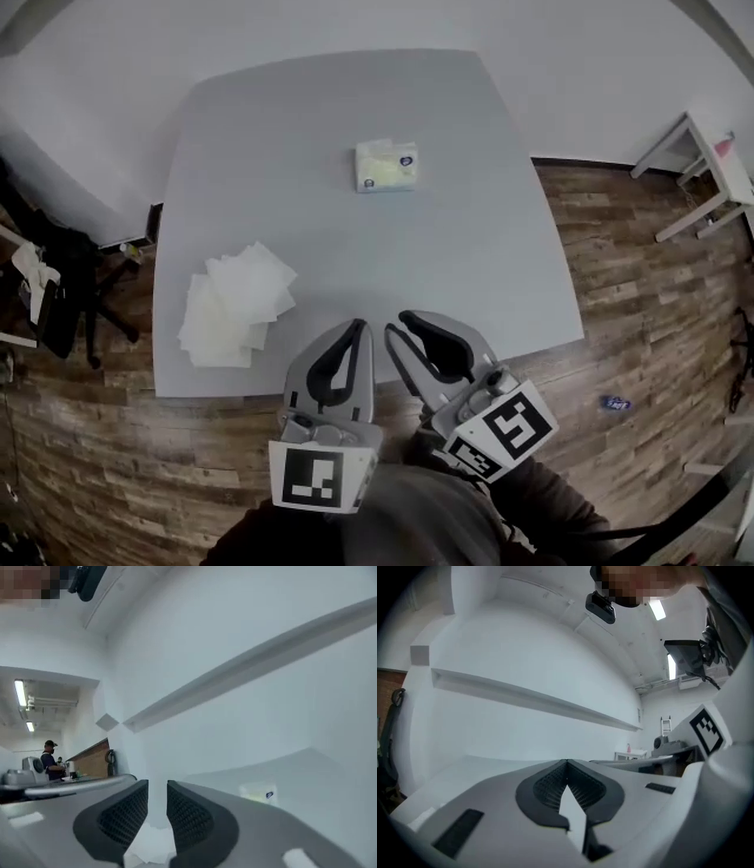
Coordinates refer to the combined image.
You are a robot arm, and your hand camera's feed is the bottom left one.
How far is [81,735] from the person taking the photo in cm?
222.7

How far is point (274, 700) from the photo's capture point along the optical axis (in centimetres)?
81.3

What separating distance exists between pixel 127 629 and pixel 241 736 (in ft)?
6.281

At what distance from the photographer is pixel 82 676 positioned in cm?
111.9

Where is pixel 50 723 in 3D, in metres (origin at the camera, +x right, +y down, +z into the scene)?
(-5.327, 0.212, 2.895)

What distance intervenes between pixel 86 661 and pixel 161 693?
4.052 ft

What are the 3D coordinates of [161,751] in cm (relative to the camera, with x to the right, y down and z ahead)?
(-28.8, 37.0, 124.9)

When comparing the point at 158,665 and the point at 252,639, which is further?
the point at 158,665

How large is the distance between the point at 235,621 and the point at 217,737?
897 mm

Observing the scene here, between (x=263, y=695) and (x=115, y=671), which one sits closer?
(x=263, y=695)

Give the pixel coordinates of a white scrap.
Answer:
[151, 844]

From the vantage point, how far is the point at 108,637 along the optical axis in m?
1.630

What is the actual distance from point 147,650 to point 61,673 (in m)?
1.059

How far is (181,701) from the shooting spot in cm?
115.1

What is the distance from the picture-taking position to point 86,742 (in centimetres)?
206.7

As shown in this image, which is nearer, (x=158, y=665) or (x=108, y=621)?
(x=158, y=665)

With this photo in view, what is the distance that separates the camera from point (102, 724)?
4.422ft

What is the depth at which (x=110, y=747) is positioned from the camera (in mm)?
1388
